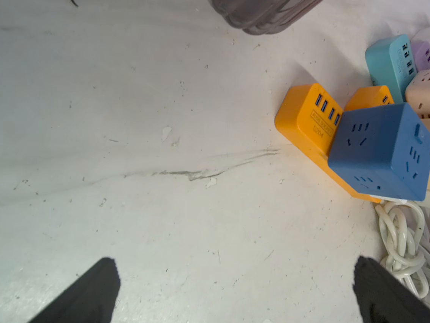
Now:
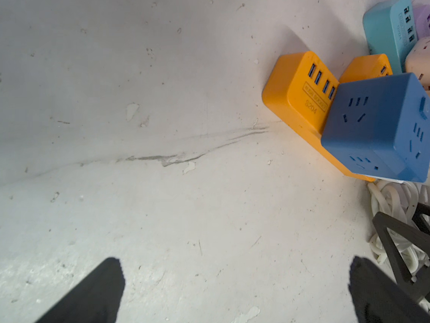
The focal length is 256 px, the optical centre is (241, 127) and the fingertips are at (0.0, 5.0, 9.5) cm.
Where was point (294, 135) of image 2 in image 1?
[303, 157]
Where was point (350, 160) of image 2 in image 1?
[355, 180]
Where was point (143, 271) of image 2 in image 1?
[169, 274]
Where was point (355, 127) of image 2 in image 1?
[357, 150]
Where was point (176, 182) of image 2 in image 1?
[200, 195]
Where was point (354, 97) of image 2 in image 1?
[357, 124]
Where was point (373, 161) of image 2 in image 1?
[375, 181]
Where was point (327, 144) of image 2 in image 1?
[333, 165]
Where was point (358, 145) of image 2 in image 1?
[360, 165]
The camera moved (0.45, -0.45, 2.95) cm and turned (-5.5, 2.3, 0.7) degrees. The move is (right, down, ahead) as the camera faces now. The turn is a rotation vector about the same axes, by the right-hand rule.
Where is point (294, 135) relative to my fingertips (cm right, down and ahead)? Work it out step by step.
Match in image 1: (303, 157)
Lens distortion: small
With the camera's turn undone = (303, 157) rotated by (5.5, -2.3, -0.7) degrees = (292, 131)
Shift in y = 131 - 135 = -4 px, too small to triangulate
Depth by eye ~ 24.0 cm
Right of the camera = (x - centre x) * depth / focal length = (294 - 241) * 24.0 / 256 = 5.0 cm
Down from the camera = (y - centre y) * depth / focal length = (135 - 127) * 24.0 / 256 = 0.8 cm
From the fingertips = (right, down, depth) - fingertips = (5.0, 0.8, 24.0) - (0.0, 5.0, 9.5) = (5.0, -4.2, 14.5) cm
Would closing now pinch that exact spot? no
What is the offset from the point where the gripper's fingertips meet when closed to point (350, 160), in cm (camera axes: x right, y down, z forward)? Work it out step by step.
Match in image 1: (355, 180)
Lens distortion: small
With the camera's turn undone = (355, 180) rotated by (5.5, -2.3, -0.7) degrees = (342, 153)
Shift in x = 342 - 350 = -8 px, too small to triangulate
Depth by eye ~ 21.4 cm
Right of the camera ~ 9.1 cm
Down from the camera ~ 2.6 cm
From the fingertips = (right, down, depth) - fingertips = (9.1, 2.6, 21.4) - (0.0, 5.0, 9.5) = (9.1, -2.4, 11.9) cm
Would closing now pinch that exact spot? no
